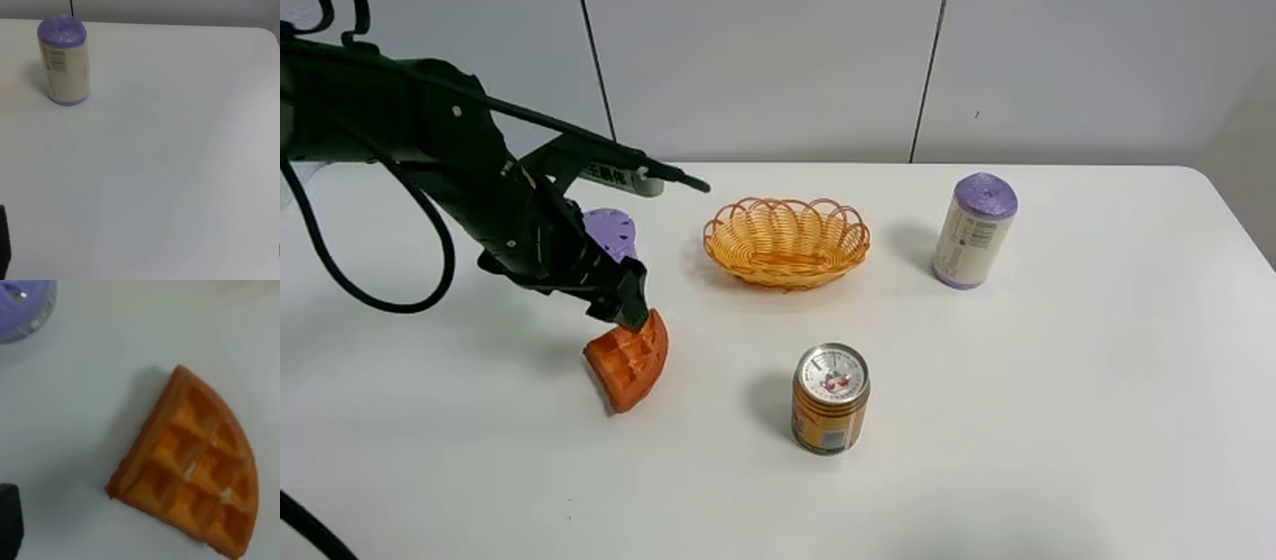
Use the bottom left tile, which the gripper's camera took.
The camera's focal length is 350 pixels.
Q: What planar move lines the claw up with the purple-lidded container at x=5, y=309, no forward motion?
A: The offset is 6.2 cm to the left and 6.2 cm up.
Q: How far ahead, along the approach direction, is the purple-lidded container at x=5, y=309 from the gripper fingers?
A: Approx. 4.7 cm.
